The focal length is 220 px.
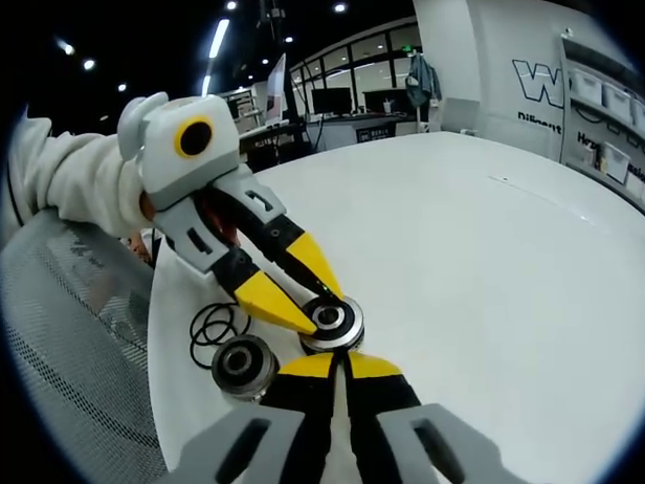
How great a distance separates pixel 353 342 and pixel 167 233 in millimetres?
134

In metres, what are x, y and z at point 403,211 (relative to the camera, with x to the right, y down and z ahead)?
(0.100, -0.039, 0.261)

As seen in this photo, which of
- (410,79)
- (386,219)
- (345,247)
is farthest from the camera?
(410,79)

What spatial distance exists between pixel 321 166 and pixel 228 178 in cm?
37.4

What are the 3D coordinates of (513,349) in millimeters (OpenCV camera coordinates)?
(124, 69, 91)

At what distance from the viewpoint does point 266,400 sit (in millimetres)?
59

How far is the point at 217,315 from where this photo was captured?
16.9 centimetres

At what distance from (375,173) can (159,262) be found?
1.307 ft

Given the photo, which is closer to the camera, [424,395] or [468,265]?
[424,395]

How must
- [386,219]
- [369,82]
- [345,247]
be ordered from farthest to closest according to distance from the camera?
1. [369,82]
2. [386,219]
3. [345,247]

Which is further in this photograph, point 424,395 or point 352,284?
point 352,284

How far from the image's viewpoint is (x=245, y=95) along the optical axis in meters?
3.820

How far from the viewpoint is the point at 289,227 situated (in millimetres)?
145

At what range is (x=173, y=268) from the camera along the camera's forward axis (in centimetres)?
24.4

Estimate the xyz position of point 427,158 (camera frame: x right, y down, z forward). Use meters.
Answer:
(0.245, -0.199, 0.457)

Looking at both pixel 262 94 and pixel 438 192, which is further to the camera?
pixel 262 94

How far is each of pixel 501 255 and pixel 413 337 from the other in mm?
131

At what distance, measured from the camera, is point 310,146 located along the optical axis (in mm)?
2365

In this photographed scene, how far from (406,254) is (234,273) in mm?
148

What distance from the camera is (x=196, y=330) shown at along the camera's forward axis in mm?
156

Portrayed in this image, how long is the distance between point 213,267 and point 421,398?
0.139 m

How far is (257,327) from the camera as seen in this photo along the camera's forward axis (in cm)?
15.4

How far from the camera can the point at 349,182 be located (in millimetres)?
370
